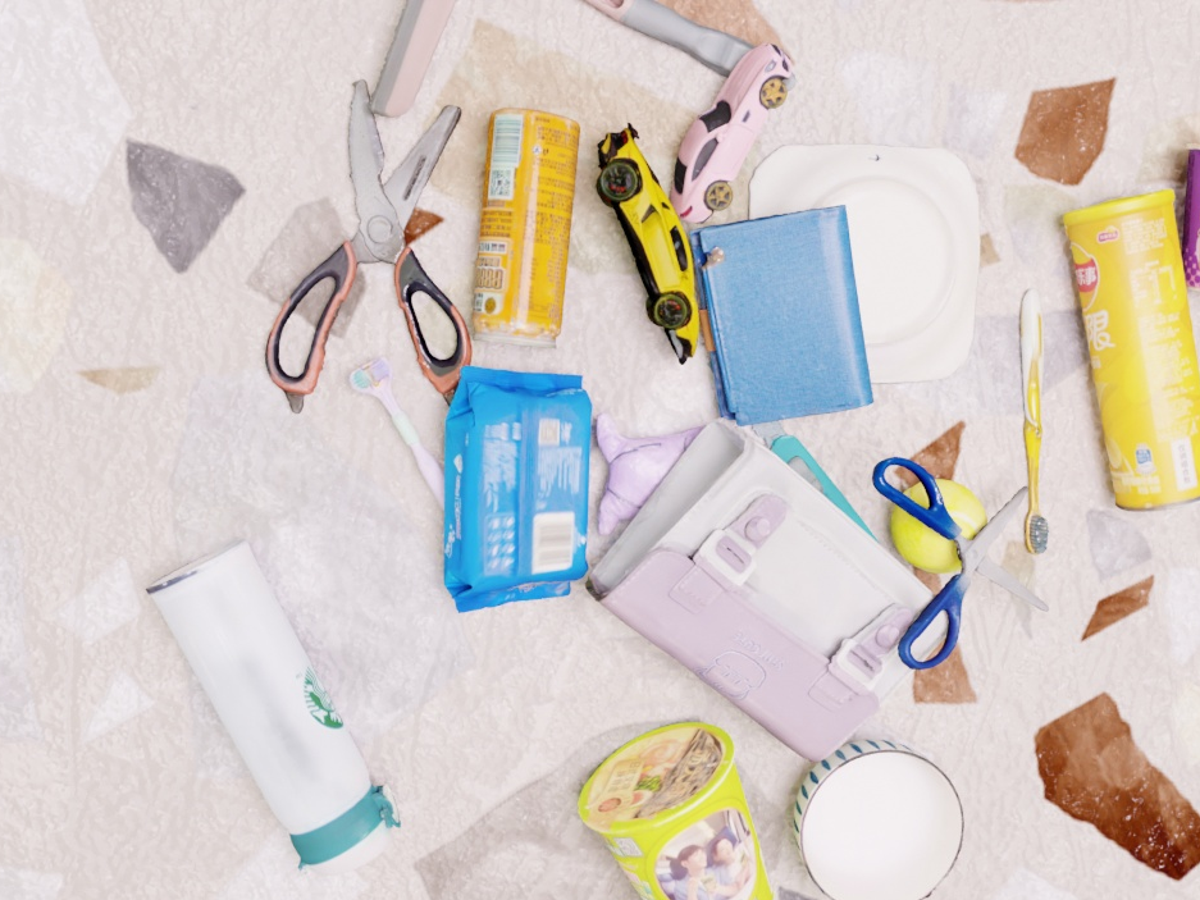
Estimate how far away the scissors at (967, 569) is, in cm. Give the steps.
Edge pixels: (896, 456), (927, 669)
True span across the view: about 13.9 cm
Span in pixels = sqrt((927 - 896)^2 + (669 - 456)^2) = 215 px
Focal length: about 1180 px
Depth = focal length * true span / span in pixels = 1180 * 13.9 / 215 = 76.3 cm
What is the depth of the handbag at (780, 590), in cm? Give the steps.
Edge pixels: (651, 492), (896, 684)
True span across the view: about 20.1 cm
Span in pixels = sqrt((896 - 651)^2 + (684 - 492)^2) = 311 px
Depth = focal length * true span / span in pixels = 1180 * 20.1 / 311 = 76.3 cm
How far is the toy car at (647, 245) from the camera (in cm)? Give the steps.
Edge pixels: (606, 135), (695, 352)
True span across the view: about 15.2 cm
Span in pixels = sqrt((695 - 606)^2 + (352 - 135)^2) = 235 px
Depth = focal length * true span / span in pixels = 1180 * 15.2 / 235 = 76.3 cm
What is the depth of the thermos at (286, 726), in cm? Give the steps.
Edge pixels: (197, 561), (364, 862)
True span across the view: about 22.3 cm
Span in pixels = sqrt((364 - 197)^2 + (862 - 561)^2) = 344 px
Depth = focal length * true span / span in pixels = 1180 * 22.3 / 344 = 76.5 cm
